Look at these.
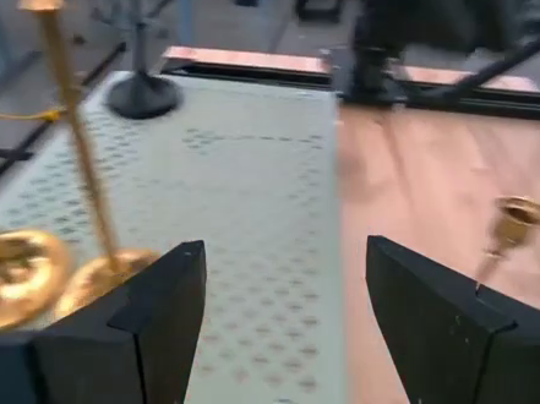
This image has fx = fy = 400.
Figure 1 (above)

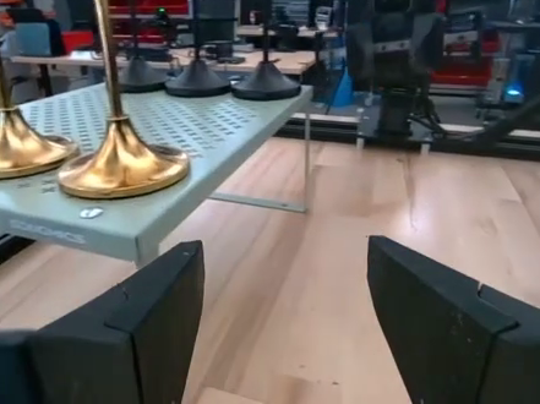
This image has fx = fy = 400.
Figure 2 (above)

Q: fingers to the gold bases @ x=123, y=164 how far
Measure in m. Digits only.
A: 0.112
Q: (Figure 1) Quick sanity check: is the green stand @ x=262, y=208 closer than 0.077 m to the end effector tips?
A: No.
